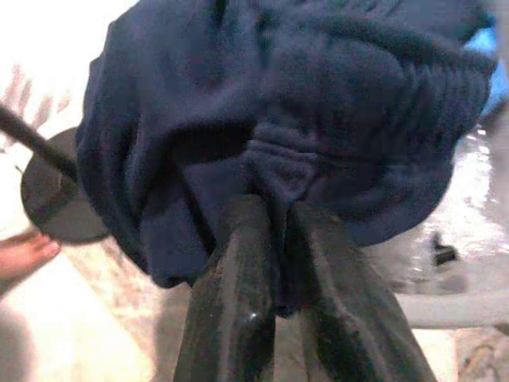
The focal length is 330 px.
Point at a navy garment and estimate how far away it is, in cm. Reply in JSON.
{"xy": [336, 105], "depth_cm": 8.7}
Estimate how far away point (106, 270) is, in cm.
70.3
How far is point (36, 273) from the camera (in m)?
0.70
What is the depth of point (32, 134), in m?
0.58
